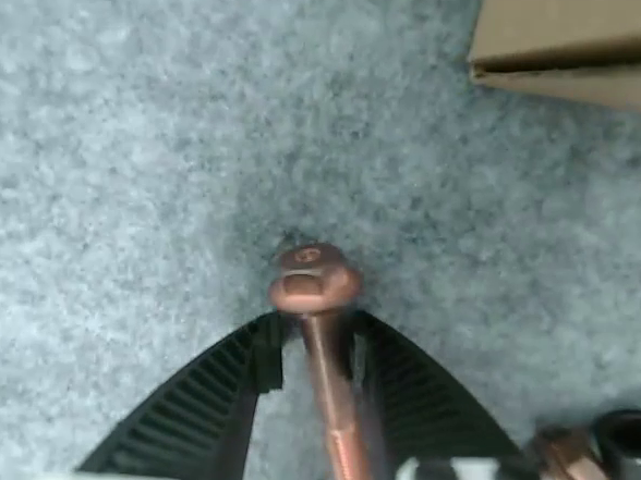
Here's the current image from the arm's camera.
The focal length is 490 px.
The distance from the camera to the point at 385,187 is 11.2 cm.
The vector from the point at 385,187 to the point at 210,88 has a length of 4.4 cm.
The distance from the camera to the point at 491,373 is 12.9 cm.
